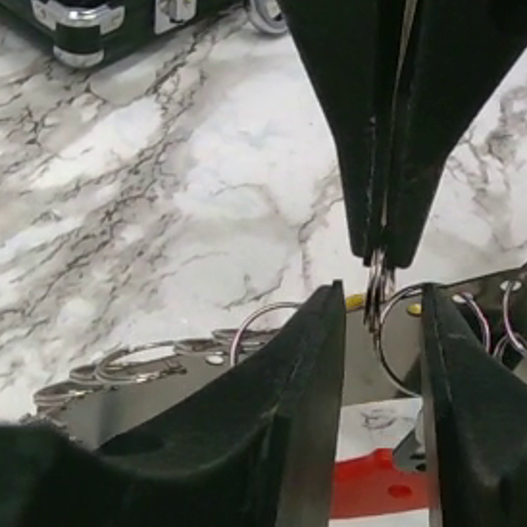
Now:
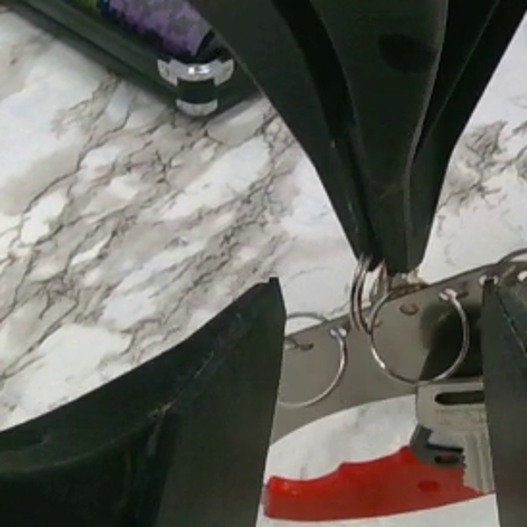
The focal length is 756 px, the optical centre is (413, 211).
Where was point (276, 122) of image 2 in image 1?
[171, 80]
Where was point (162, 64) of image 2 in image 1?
[37, 4]
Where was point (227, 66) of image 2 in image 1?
[117, 13]
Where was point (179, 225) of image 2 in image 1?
[52, 196]
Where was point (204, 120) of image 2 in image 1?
[87, 73]
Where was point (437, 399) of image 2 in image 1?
moved
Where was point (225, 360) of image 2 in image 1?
on the gripper
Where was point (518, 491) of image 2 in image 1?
on the gripper
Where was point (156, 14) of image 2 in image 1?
out of view
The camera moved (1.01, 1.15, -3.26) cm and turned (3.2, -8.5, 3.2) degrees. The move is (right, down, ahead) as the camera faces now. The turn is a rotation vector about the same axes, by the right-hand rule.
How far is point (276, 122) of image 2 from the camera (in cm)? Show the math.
In image 1: (171, 80)
Lens distortion: small
With the camera's turn undone = (171, 80) rotated by (-3.2, 8.5, -3.2) degrees = (286, 137)
Parallax in y = 137 - 122 = 15 px
Pixels from centre = 137 - 211 = -74 px
Depth = (focal length * move down - pixels from centre * move ahead) / parallax = (756 * 1.15 - (-74) * (-3.26)) / 15 = (869.4 - 241.24) / 15 = 628.16 / 15 = 41.9 cm
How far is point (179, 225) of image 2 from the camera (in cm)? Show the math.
In image 1: (52, 196)
Lens distortion: small
With the camera's turn undone = (52, 196) rotated by (-3.2, 8.5, -3.2) degrees = (182, 254)
Parallax in y = 254 - 225 = 29 px
Pixels from centre = 254 - 211 = 43 px
Depth = (focal length * move down - pixels from centre * move ahead) / parallax = (756 * 1.15 - 43 * (-3.26)) / 29 = (869.4 - (-140.18)) / 29 = 1009.58 / 29 = 34.8 cm
